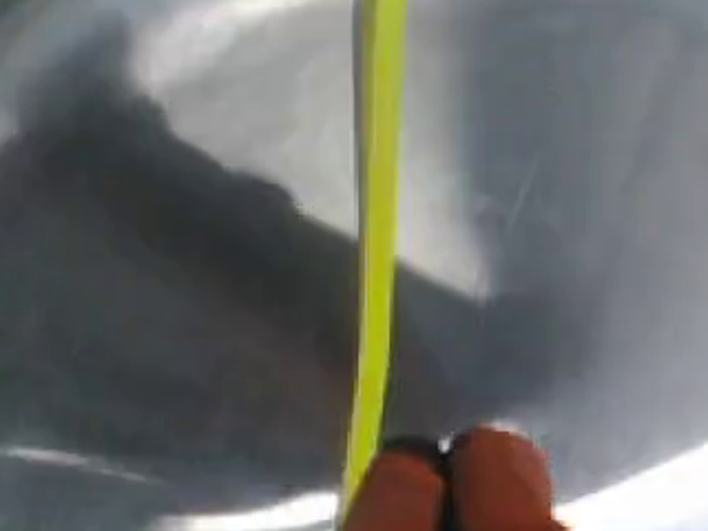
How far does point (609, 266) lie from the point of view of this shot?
About 19.7 centimeters.
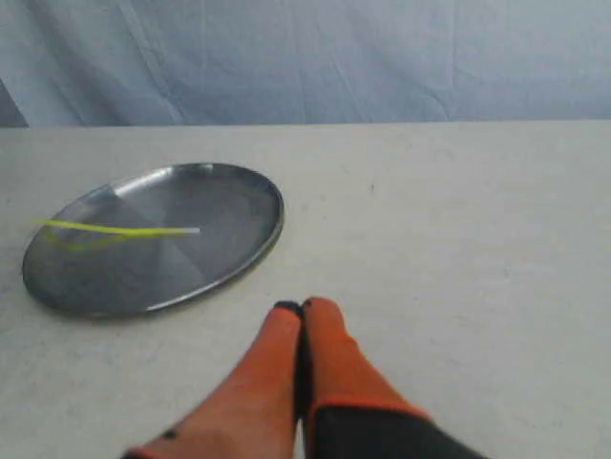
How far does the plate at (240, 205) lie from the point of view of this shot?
About 52.6 centimeters.
